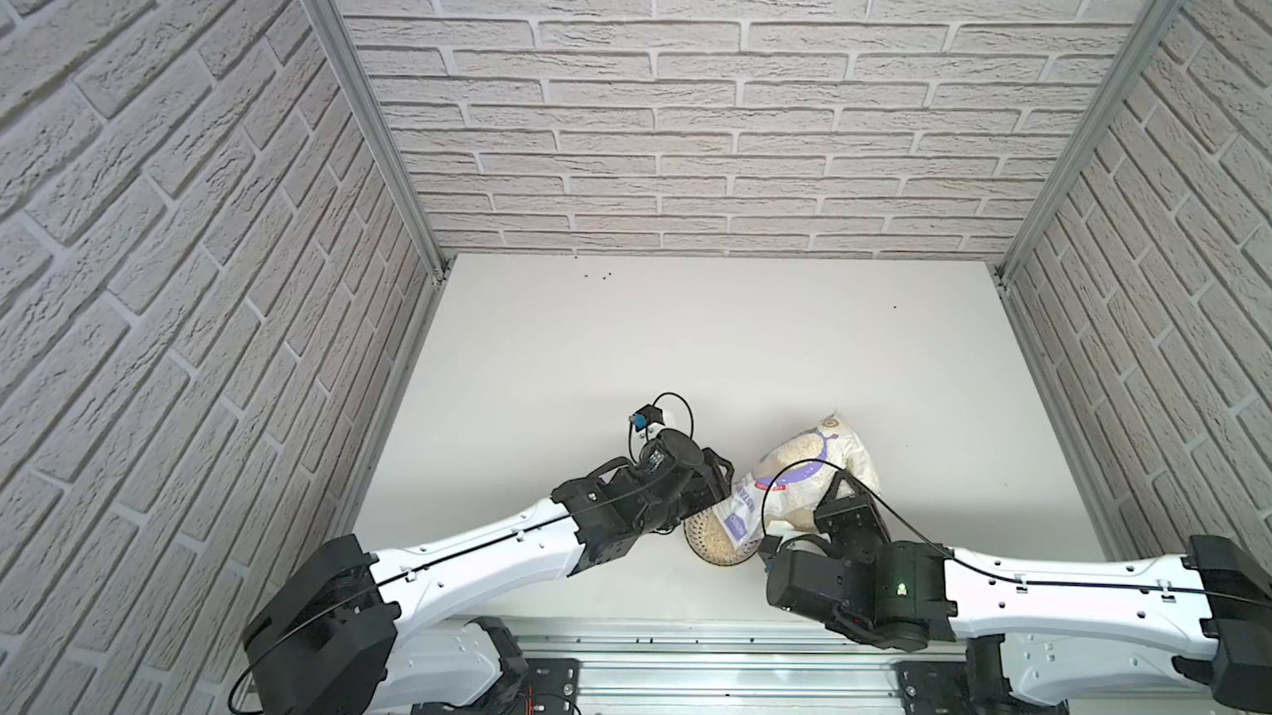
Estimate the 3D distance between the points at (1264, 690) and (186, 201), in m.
1.04
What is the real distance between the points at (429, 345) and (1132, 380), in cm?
117.9
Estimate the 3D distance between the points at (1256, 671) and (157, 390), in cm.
95.6
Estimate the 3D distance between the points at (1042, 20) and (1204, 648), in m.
0.83
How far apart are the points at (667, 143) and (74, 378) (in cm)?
80.3
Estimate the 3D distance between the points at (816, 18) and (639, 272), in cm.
57.1
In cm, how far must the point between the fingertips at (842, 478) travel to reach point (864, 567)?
18.4
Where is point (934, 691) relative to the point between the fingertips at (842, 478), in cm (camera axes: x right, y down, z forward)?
11.1, 26.2, -1.3
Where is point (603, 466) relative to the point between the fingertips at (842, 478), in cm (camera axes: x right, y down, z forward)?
-28.6, -4.1, -10.7
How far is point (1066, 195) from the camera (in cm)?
108.7
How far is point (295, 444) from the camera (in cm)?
83.1
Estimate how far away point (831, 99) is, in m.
0.98
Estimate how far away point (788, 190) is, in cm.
112.5
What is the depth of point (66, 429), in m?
0.52
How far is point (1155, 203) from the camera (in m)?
0.87
